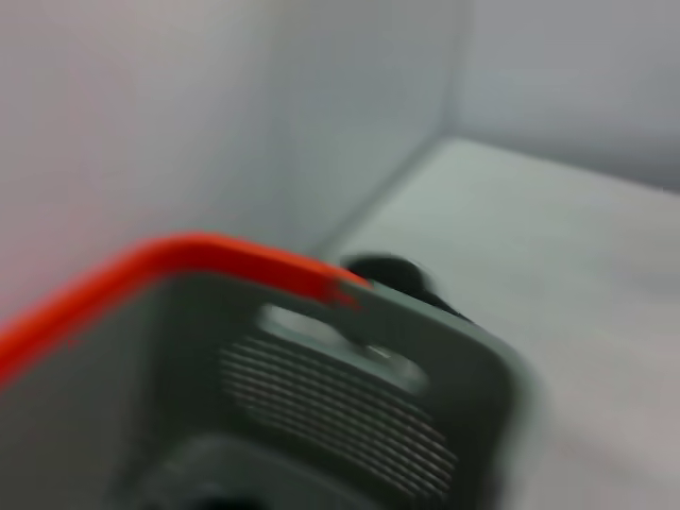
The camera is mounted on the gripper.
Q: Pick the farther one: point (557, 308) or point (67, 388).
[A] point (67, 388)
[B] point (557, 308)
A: B
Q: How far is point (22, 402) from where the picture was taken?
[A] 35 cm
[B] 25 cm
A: A
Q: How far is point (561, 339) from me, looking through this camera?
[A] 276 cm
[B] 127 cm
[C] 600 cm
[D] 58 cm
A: D
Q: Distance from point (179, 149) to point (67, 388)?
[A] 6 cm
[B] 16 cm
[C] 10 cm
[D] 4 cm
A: B
